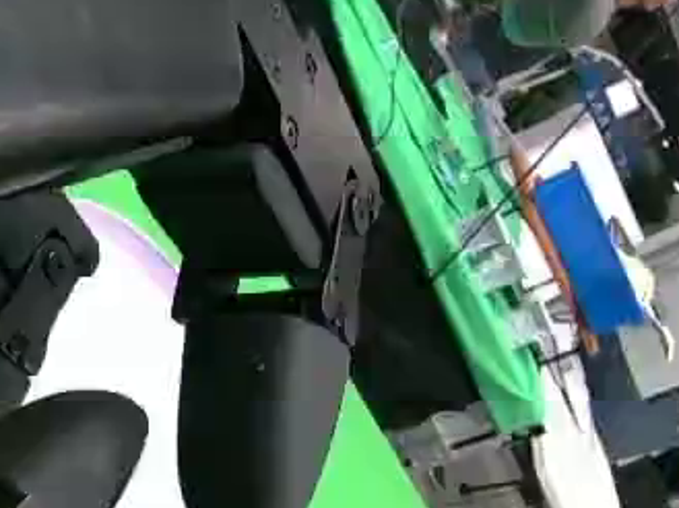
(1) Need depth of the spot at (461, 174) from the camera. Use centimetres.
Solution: 117.9 centimetres
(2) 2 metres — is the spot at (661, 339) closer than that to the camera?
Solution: yes
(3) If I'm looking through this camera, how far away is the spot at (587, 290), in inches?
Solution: 44.9 inches
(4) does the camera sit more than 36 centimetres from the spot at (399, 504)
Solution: yes
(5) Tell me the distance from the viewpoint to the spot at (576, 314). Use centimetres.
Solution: 119.4 centimetres
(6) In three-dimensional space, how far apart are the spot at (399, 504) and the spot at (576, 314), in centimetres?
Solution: 58.4 centimetres
